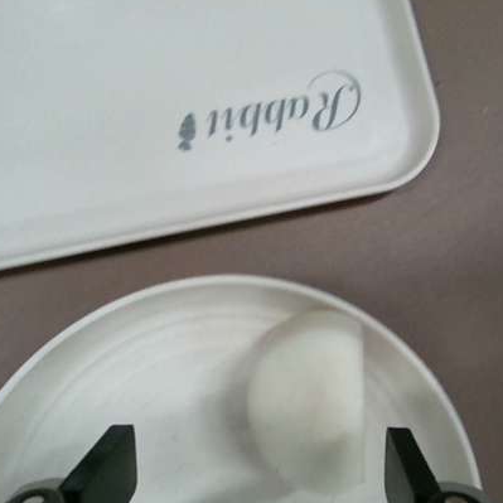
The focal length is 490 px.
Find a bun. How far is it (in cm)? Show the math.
Pixel: (312, 398)
Edges: (299, 313), (306, 490)
Size in the image = √((306 − 299)² + (490 − 313)²) = 177 px
True size ≈ 6.6 cm
Depth = focal length × true size / size in the image = 490 × 6.6 / 177 = 18.3 cm
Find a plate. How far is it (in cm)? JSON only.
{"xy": [136, 386], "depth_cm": 19.3}
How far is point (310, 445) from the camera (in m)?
0.177
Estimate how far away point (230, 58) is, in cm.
21.5
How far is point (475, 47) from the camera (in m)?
0.235
